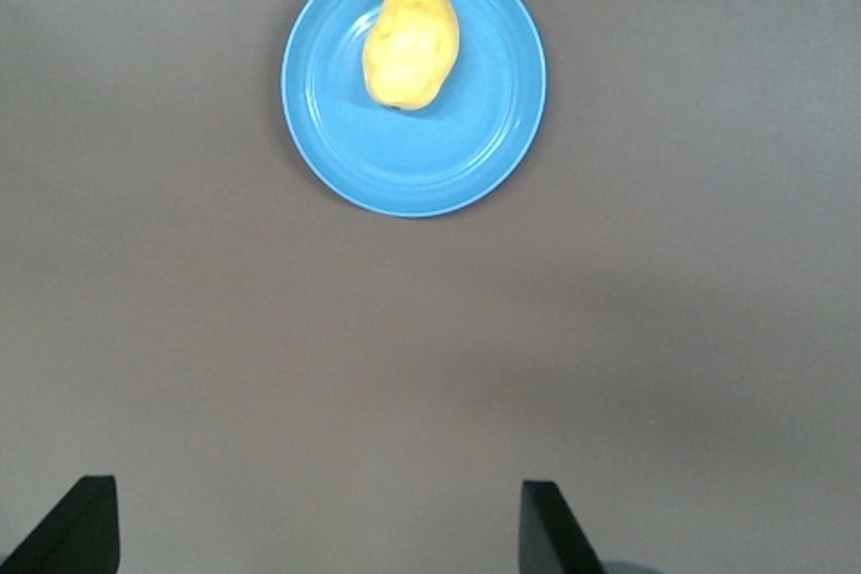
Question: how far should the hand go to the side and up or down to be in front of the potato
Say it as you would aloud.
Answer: Four centimetres right, sixteen centimetres up

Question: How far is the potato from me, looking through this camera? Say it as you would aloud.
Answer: Forty-eight centimetres

